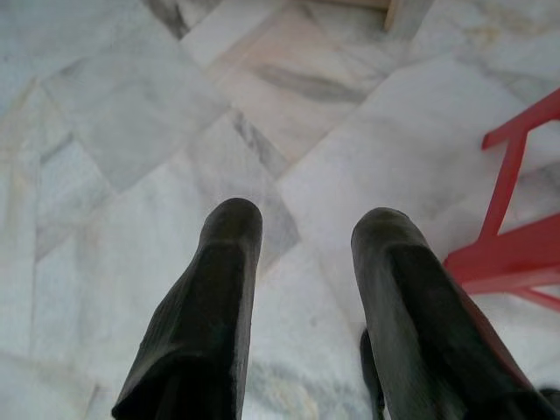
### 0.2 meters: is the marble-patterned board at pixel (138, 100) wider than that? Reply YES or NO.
YES.

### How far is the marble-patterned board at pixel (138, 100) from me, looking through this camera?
32.8 inches.

